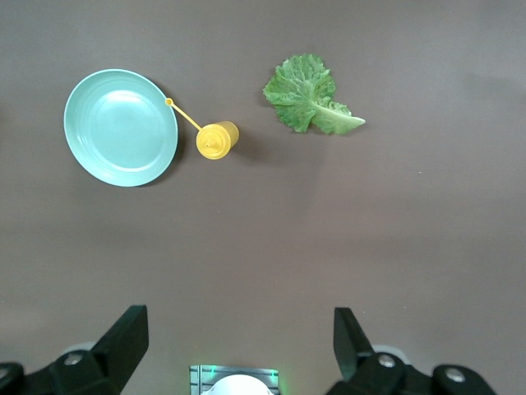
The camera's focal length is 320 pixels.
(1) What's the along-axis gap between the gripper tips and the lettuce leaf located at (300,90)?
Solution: 39.2 cm.
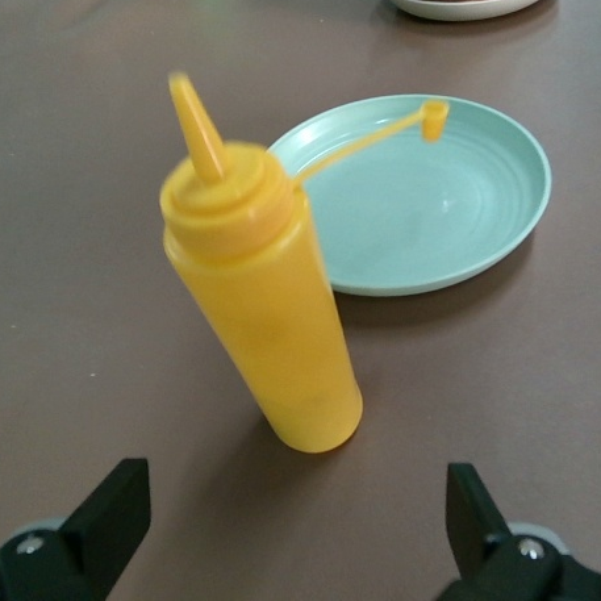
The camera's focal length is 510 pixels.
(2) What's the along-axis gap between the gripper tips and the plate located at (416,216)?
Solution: 18.0 cm.
